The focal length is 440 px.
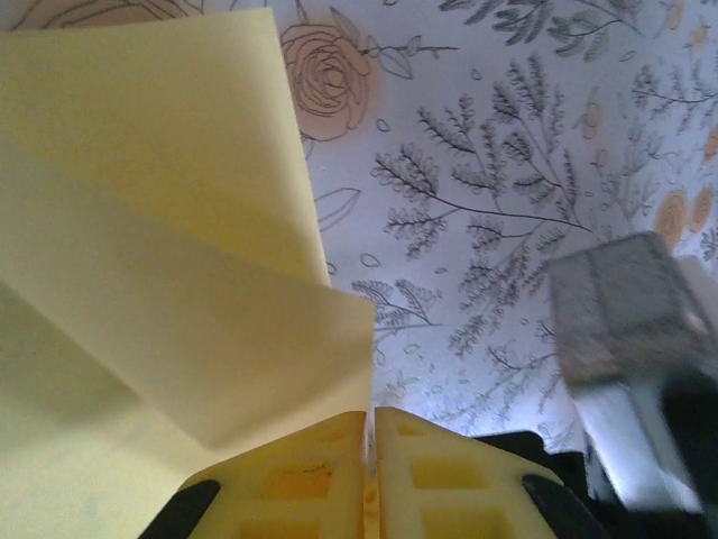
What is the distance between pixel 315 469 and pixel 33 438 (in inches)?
2.42

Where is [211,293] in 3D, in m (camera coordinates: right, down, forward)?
(-0.030, 0.005, 0.087)

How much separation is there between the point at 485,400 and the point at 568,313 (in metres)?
0.105

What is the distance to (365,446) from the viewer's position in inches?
3.03

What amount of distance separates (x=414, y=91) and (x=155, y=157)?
71 mm

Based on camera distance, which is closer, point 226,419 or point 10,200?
point 10,200

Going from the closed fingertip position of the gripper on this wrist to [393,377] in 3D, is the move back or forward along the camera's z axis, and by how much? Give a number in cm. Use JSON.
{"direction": "forward", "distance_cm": 4.9}

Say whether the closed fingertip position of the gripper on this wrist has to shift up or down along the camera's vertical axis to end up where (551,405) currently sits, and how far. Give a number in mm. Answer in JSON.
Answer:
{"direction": "down", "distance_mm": 31}

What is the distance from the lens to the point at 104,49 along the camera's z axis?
7.2 cm

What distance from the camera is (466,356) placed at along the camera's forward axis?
0.162 metres

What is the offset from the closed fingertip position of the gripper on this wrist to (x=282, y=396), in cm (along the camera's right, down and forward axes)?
(-2.1, -0.5, 0.9)

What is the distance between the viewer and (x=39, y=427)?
88 mm

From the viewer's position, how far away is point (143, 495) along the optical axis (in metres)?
0.104

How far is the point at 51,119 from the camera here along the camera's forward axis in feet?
0.234

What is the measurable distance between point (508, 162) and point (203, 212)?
0.346 ft

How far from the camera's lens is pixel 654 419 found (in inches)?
2.51

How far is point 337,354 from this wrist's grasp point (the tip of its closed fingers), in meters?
0.019

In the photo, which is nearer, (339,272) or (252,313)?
(252,313)

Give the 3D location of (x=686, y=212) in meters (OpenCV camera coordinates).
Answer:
(0.184, -0.033, 0.246)

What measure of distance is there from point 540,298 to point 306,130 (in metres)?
0.124

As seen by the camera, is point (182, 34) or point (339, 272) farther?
point (339, 272)

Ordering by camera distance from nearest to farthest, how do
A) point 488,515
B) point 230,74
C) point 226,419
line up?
1. point 488,515
2. point 230,74
3. point 226,419

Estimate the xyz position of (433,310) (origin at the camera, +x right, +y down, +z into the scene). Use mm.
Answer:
(24, 13, 146)

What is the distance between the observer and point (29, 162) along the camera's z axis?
70 millimetres

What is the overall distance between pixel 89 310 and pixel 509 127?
131 millimetres

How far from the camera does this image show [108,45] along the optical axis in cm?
7.2

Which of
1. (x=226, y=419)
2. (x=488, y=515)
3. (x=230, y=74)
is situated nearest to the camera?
(x=488, y=515)
